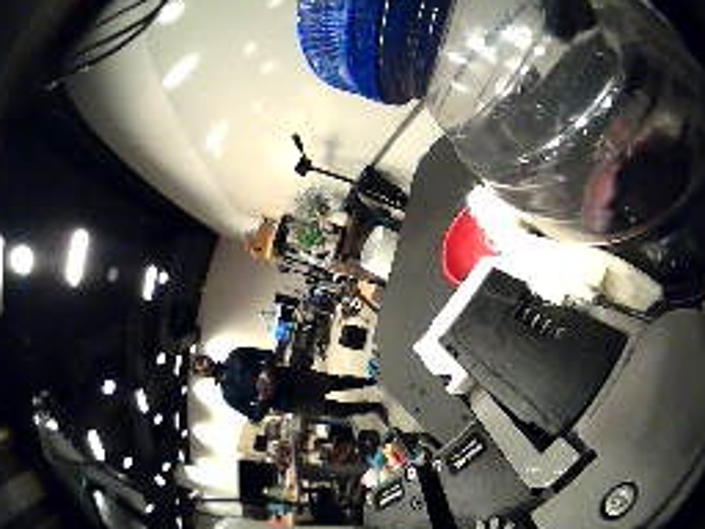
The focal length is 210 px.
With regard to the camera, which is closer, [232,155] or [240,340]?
[232,155]

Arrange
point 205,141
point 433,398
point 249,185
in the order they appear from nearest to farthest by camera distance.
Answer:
point 433,398, point 205,141, point 249,185

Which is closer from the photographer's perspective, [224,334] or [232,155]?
[232,155]

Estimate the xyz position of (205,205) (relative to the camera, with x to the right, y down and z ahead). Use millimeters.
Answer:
(-2418, -957, 2999)

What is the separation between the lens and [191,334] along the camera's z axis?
15.914 ft

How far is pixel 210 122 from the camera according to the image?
3.444 ft

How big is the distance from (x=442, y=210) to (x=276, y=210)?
7.094 ft

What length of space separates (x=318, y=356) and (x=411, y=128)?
5.318m

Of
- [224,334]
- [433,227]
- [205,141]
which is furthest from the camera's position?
[224,334]

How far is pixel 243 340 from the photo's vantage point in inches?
208.53

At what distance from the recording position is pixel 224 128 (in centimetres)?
109.0

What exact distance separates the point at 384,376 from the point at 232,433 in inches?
248.23

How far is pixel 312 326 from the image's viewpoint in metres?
5.345

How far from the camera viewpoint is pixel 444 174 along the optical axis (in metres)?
0.606

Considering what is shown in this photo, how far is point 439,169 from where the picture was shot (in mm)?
648

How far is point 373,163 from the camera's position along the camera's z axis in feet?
3.552

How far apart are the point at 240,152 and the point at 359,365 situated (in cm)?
300.5

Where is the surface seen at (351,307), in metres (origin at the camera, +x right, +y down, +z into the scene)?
(-0.035, 0.794, 3.877)

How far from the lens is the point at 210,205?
2926mm

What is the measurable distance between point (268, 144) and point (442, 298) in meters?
1.329

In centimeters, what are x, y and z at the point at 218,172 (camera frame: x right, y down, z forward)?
(-128.7, -86.8, 173.4)

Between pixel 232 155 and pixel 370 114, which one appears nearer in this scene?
pixel 370 114

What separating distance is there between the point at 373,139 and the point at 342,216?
713mm
